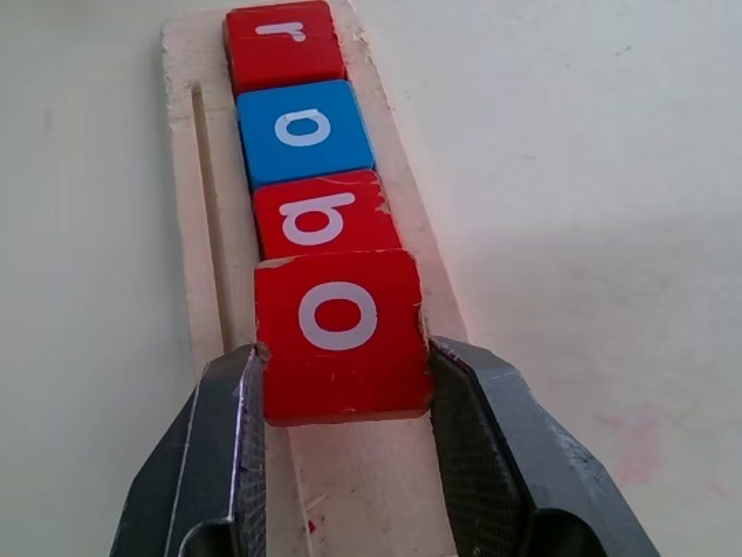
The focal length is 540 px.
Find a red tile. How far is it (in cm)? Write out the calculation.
Position in the image: (280, 44)
Edges: (227, 53), (336, 36)
Span in pixels = √((336 - 227)² + (53 - 36)²) = 110 px
Physical span ≈ 3.0 cm
Depth = focal length · physical span / span in pixels = 540 · 3.0 / 110 = 14.7 cm
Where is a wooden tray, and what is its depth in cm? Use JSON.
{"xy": [362, 480], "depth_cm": 10.6}
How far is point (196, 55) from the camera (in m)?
0.155
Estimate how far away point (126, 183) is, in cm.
14.3
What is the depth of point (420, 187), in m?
0.140
